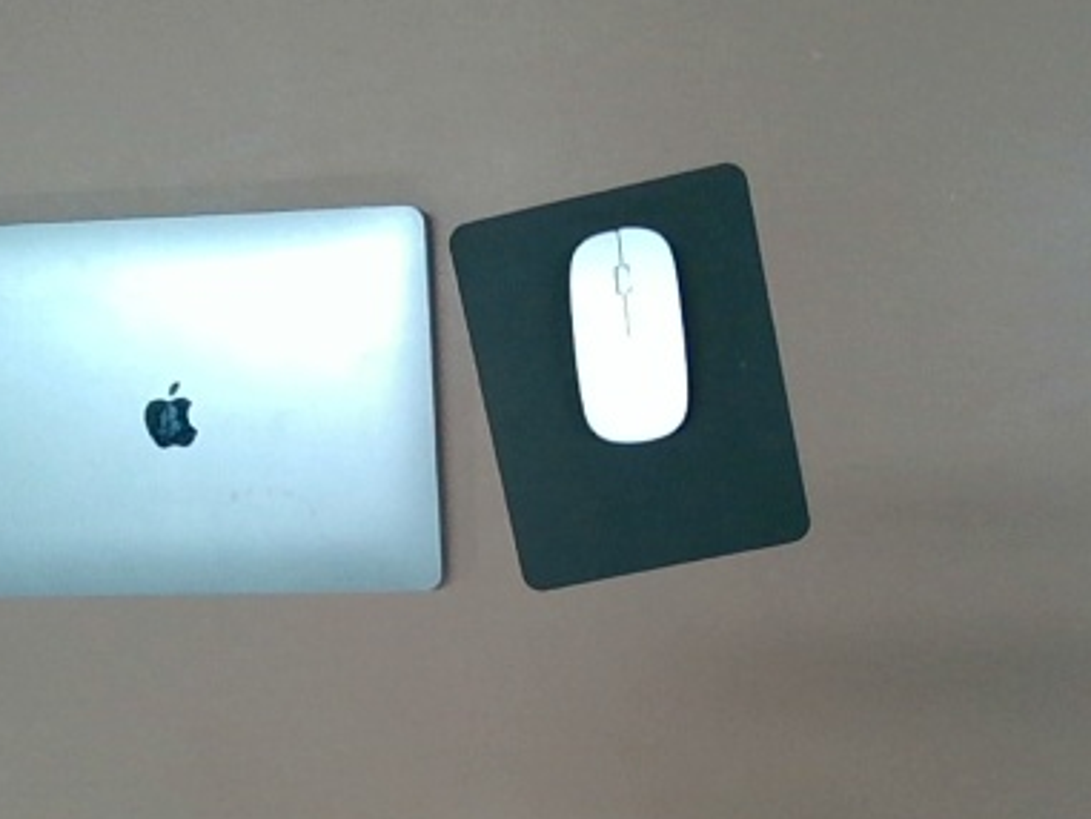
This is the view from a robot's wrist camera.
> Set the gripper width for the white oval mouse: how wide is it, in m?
0.057
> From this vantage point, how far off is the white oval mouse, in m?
0.583
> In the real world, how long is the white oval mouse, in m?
0.111
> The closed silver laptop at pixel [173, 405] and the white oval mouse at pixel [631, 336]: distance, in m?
0.260
